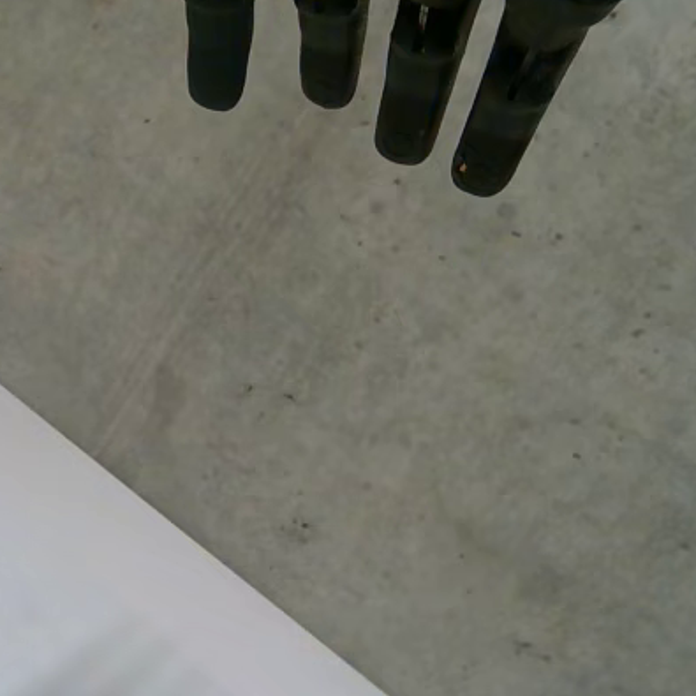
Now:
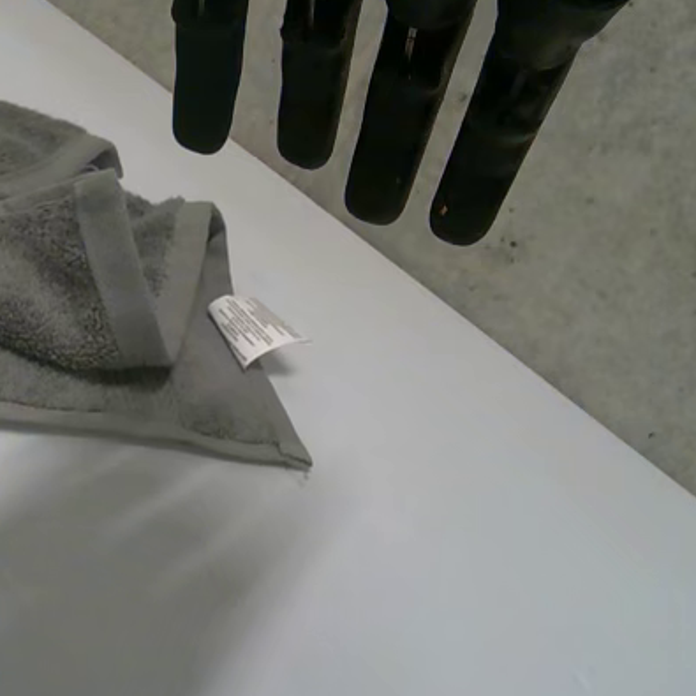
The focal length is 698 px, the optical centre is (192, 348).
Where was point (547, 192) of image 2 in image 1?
[328, 478]
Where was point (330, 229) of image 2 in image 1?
[131, 514]
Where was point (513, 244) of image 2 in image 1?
[304, 525]
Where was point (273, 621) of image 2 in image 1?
out of view
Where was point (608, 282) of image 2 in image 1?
[390, 563]
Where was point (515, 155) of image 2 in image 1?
on the gripper
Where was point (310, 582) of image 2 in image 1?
out of view
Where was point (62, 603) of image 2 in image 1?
out of view
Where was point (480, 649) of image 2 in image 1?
out of view
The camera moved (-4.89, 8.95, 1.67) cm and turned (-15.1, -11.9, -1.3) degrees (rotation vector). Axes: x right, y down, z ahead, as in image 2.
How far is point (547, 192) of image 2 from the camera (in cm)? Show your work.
Same point in image 1: (328, 478)
Lens distortion: small
With the camera's turn undone = (328, 478) rotated by (15.1, 11.9, 1.3) degrees = (484, 299)
Shift in y = 299 − 192 = 107 px
Pixels from centre = 299 − 348 = -49 px
Depth = (focal length × move down − pixels from centre × move ahead) ÷ shift = (698 × 8.95 − (-49) × 1.67) ÷ 107 = (6247.1 − (-81.83)) ÷ 107 = 6328.93 ÷ 107 = 59.1 cm
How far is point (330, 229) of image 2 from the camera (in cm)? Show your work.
Same point in image 1: (131, 514)
Lens distortion: small
With the camera's turn undone = (131, 514) rotated by (15.1, 11.9, 1.3) degrees = (275, 327)
Shift in y = 327 − 229 = 98 px
Pixels from centre = 327 − 348 = -21 px
Depth = (focal length × move down − pixels from centre × move ahead) ÷ shift = (698 × 8.95 − (-21) × 1.67) ÷ 98 = (6247.1 − (-35.07)) ÷ 98 = 6282.17 ÷ 98 = 64.1 cm
